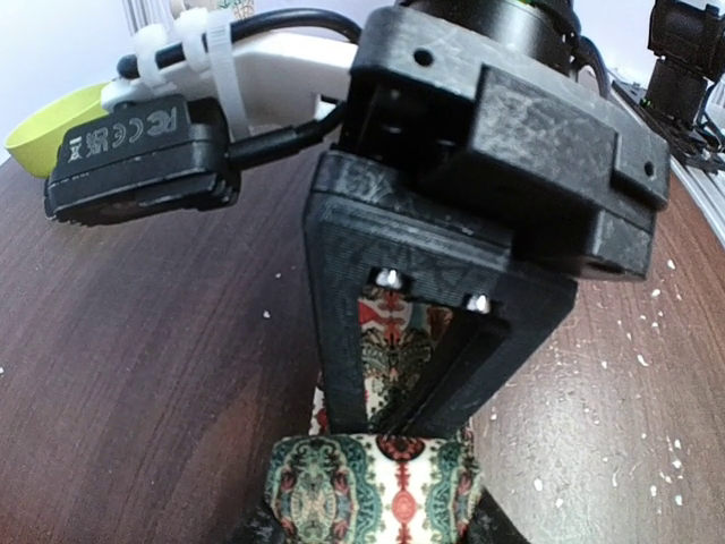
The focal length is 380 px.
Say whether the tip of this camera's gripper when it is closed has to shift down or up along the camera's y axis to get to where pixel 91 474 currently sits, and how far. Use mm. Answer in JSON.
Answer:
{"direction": "down", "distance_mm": 18}

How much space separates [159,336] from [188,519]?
79mm

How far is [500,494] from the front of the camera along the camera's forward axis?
105mm

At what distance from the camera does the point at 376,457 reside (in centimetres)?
7.0

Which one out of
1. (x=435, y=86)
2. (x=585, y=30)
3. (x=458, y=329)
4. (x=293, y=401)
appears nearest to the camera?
(x=435, y=86)

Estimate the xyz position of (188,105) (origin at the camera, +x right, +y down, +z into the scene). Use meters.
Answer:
(-0.044, -0.042, 0.077)

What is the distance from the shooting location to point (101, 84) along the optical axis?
258 mm

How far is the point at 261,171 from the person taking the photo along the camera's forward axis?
0.743ft

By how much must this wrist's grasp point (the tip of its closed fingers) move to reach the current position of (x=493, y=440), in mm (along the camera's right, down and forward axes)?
(40, 0, 25)

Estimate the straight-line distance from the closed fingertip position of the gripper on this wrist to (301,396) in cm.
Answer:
4.7

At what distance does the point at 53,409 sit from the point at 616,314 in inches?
10.05

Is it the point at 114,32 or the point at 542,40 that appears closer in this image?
the point at 542,40

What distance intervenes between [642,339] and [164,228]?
9.89 inches

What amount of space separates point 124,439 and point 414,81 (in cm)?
14.8

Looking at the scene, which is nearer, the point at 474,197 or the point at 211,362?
the point at 474,197

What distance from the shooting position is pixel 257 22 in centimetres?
6.7

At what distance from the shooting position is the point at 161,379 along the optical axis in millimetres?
133

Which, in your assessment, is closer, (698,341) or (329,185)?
(329,185)

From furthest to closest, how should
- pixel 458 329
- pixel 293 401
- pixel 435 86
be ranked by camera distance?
pixel 293 401 > pixel 458 329 > pixel 435 86

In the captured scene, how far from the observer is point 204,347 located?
0.14 meters

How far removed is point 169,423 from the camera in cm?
12.1

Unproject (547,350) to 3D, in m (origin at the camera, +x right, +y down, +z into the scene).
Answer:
(0.070, 0.027, 0.140)

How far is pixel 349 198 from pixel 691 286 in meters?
0.20

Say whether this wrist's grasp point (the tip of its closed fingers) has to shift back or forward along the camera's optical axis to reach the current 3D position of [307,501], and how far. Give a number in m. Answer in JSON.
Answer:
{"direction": "back", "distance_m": 0.027}

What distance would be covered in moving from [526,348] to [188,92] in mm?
100

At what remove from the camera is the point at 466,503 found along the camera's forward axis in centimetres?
6.8

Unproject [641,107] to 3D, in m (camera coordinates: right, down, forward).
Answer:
(0.290, -0.190, 0.309)
